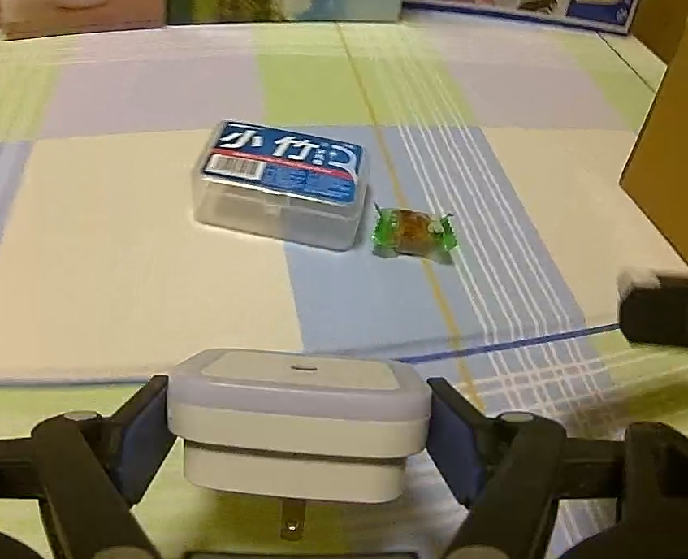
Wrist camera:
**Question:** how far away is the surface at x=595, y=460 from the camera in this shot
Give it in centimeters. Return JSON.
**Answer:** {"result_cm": 9.4}

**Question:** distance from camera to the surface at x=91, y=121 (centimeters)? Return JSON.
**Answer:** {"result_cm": 34.2}

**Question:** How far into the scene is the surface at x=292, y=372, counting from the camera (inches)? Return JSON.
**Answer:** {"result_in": 5.4}

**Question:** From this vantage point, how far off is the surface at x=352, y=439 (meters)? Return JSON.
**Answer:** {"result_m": 0.125}

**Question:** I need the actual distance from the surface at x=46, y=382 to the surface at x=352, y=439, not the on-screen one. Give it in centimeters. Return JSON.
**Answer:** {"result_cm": 15.8}

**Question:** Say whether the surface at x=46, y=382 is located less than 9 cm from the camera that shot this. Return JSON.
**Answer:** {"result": false}

